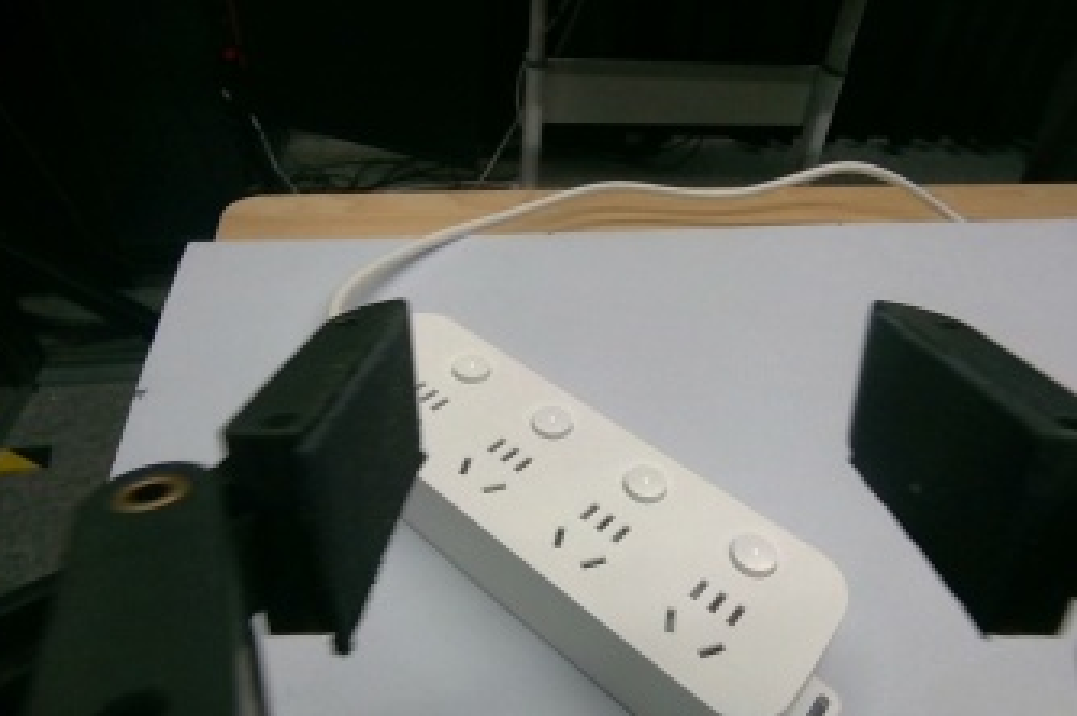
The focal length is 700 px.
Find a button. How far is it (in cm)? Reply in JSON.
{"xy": [749, 549], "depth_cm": 21.7}
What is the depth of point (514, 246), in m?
0.425
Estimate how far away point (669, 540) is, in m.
0.221
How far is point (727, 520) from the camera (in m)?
0.229
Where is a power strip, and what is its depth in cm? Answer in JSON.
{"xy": [678, 598], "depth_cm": 20.5}
